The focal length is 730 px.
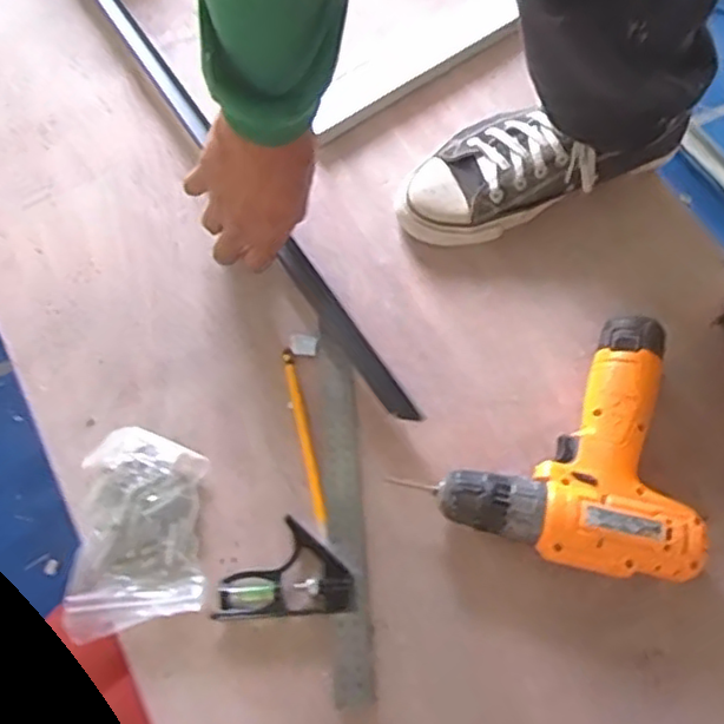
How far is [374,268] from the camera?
0.643m

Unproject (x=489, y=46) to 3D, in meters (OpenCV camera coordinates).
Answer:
(0.130, -0.319, 0.742)

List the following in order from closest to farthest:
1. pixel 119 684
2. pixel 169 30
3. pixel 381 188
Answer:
pixel 381 188
pixel 169 30
pixel 119 684

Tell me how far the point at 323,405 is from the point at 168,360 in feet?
0.436

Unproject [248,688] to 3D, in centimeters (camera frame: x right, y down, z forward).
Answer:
(-7.8, 22.2, 50.0)

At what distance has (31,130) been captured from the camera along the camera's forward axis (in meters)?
0.696

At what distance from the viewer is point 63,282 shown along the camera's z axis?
62.3 centimetres

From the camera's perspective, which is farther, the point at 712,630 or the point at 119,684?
the point at 119,684

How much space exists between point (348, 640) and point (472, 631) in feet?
0.292

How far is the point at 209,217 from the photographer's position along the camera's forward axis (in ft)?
1.964

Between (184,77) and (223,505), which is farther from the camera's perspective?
(184,77)

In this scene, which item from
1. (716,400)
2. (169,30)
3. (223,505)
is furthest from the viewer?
(169,30)

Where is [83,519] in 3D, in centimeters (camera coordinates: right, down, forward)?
(-20.2, 11.4, 53.0)

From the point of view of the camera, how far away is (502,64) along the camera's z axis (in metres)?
0.747

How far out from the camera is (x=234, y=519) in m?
0.543

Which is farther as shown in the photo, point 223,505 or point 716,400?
point 716,400

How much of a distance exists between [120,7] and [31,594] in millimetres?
881

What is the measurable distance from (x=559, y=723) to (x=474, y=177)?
43.7 centimetres

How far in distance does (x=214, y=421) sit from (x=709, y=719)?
410 mm

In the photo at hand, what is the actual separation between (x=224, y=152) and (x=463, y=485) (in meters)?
0.296

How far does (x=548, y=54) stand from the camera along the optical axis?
486 millimetres

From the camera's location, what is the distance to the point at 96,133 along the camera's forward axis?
69.8cm

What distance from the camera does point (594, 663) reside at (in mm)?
504
